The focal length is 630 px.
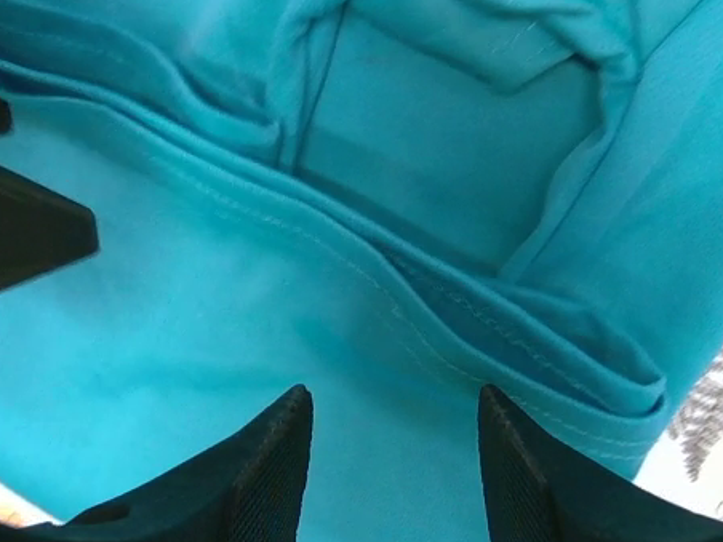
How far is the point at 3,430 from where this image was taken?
0.728 ft

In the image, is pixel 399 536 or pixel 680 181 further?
pixel 399 536

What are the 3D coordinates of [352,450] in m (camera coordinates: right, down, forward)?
(-0.003, 0.054, 0.185)

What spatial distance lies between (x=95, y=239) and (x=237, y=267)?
46 millimetres

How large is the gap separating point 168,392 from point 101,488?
4.5cm

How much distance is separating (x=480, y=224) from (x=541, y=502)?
105 mm

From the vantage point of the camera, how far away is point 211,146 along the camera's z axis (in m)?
0.173

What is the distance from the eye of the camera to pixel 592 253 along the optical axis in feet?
0.527

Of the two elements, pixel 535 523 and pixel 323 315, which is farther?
pixel 323 315

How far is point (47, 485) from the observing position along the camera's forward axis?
218 millimetres

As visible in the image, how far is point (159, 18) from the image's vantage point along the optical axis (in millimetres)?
187

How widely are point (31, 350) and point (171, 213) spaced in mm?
73

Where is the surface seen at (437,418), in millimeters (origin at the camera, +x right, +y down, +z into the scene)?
(22, 42, 176)

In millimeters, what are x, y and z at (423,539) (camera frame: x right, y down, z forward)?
(18, 80, 181)

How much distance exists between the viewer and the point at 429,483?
179 mm

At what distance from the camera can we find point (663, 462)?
17.3 cm

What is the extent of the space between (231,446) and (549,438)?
54 mm

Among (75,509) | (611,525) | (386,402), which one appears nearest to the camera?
(611,525)

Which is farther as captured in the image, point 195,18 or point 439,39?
point 195,18

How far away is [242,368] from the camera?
0.628 feet

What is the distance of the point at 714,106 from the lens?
14.5cm

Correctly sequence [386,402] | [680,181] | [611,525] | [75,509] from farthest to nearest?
[75,509] → [386,402] → [680,181] → [611,525]

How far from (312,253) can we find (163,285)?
0.170 ft
